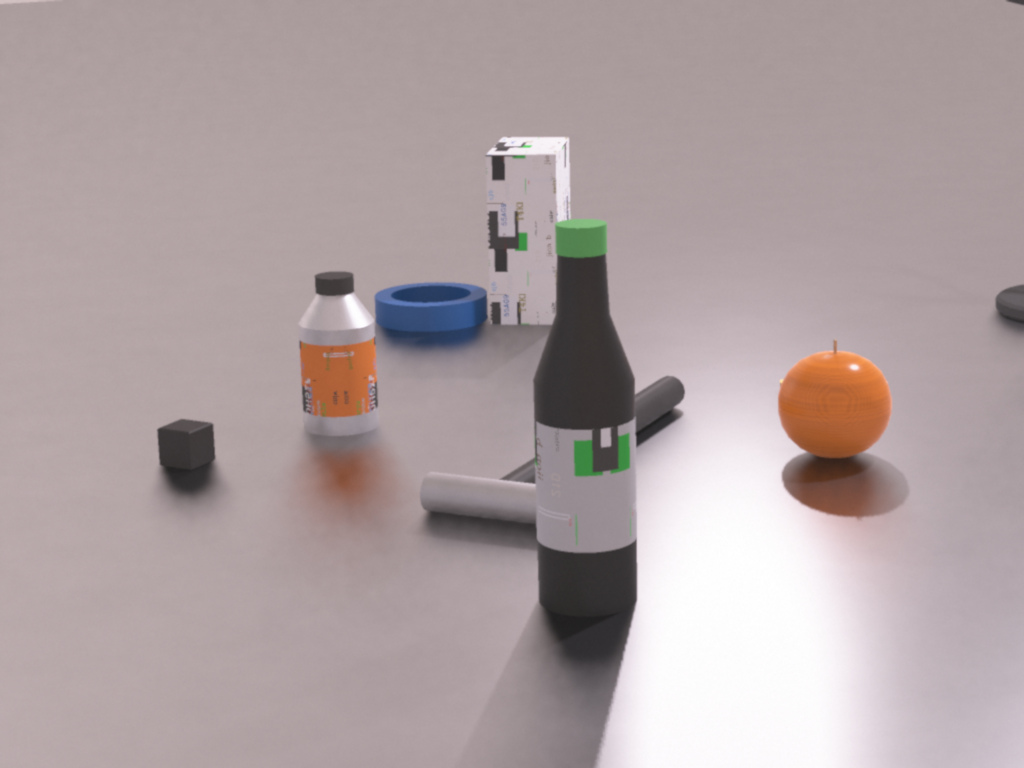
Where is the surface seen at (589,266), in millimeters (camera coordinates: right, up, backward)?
(45, 68, -1269)

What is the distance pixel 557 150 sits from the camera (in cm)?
202.2

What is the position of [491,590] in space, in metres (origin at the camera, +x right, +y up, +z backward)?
(-0.013, -0.127, -1.354)

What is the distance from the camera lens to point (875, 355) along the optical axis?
74.85 inches

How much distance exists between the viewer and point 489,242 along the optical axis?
2.033 meters

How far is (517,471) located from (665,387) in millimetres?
251

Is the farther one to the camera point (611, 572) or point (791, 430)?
point (791, 430)

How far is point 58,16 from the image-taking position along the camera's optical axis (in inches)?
214.66

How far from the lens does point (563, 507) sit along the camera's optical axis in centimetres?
129.3

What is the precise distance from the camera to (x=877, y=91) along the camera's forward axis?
11.888 ft

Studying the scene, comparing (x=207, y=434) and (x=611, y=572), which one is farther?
(x=207, y=434)

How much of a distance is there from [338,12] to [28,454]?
3.797 metres

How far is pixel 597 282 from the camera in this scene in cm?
127.3

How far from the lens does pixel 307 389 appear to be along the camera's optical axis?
67.05 inches

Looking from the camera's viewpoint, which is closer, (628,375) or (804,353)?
(628,375)

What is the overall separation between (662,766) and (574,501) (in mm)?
229

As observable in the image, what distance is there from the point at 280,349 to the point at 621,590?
74.2cm
